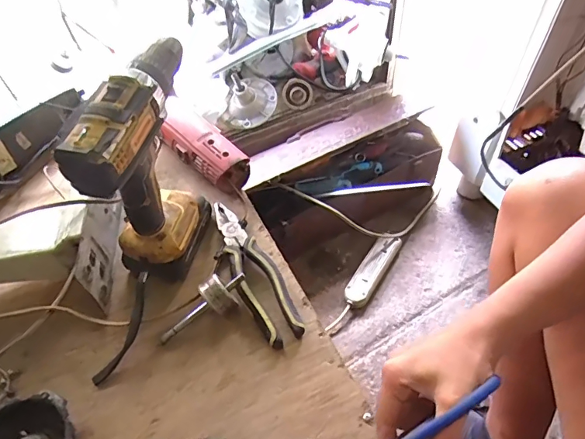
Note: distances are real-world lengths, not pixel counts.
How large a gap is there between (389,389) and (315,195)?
0.497 m

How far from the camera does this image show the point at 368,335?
79.6 centimetres

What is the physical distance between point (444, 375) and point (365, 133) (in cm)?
56.9

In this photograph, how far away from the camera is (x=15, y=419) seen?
0.404m

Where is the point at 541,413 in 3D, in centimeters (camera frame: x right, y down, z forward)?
(28.2, 21.9, 49.5)

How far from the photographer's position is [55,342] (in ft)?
1.526

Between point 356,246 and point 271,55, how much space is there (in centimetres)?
42.2

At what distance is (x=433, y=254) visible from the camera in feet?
2.939

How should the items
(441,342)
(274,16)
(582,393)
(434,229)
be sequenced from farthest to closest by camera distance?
(434,229) → (274,16) → (582,393) → (441,342)

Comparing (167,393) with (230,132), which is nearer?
(167,393)

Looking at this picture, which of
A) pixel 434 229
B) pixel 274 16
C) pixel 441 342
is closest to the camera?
pixel 441 342

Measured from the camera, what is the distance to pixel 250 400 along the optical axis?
1.381 feet

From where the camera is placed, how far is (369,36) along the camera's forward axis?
85.5cm

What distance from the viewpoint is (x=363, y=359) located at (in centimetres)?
77.2

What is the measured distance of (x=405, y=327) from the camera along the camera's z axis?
31.81 inches

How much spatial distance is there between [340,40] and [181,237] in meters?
0.606

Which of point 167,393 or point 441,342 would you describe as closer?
point 441,342

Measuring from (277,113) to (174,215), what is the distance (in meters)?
0.494

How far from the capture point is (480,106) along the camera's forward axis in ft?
2.671

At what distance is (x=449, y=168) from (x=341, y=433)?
0.719 m

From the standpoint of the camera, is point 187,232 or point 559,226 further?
point 187,232

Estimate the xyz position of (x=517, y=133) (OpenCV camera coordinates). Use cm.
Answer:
(53.1, -20.5, 103.6)

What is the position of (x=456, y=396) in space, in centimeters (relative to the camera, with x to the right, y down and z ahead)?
(12.2, 13.2, 32.5)
